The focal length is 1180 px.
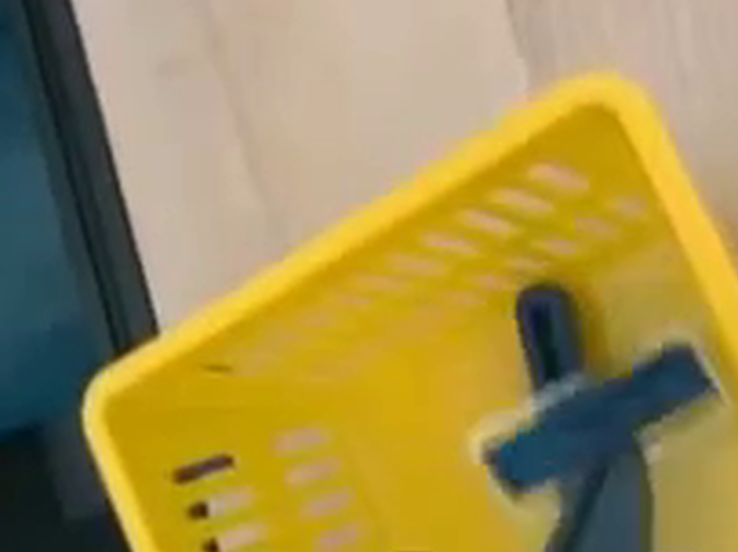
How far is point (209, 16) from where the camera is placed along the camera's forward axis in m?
0.259

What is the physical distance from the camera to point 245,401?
0.217 meters

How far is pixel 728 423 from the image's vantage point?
200mm

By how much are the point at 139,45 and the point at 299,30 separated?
0.143 ft

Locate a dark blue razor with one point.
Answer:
[576,524]

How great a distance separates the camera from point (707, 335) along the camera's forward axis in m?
0.201

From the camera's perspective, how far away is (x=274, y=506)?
0.214 metres

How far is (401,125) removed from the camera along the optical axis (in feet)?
0.770

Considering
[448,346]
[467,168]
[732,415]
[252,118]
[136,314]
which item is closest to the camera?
[467,168]

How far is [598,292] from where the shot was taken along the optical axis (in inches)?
8.31

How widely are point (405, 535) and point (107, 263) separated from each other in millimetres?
102

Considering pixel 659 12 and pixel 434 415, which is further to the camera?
pixel 434 415

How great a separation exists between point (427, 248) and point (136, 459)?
6.2 cm

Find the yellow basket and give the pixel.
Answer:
(249, 484)

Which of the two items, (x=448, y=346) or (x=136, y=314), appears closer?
(x=448, y=346)

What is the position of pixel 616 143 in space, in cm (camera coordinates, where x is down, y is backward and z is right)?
(-1.8, -16.3, 3.4)

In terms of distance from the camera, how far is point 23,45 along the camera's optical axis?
0.951ft

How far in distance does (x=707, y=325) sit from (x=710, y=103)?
0.038 m

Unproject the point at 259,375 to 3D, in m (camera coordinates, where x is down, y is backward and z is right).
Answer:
(0.018, -0.214, -0.019)
